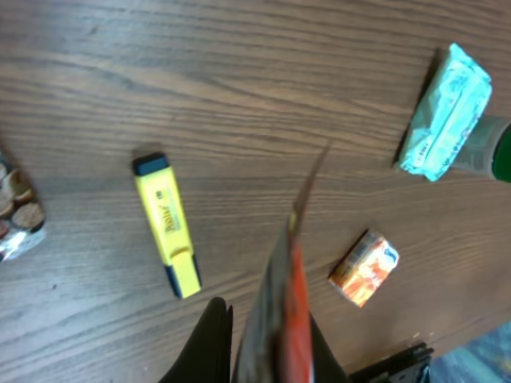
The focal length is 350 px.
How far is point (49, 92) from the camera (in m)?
0.194
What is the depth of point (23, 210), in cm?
19.0
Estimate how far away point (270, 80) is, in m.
0.264
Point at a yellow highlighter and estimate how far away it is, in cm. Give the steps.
Pixel: (155, 181)
Endpoints: (152, 231), (184, 220)
Size in the image = sqrt((184 - 152)^2 + (231 - 220)^2) = 34 px
Actual size: about 2.4 cm
Distance = focal length * actual size / size in the image = 350 * 2.4 / 34 = 24.7 cm
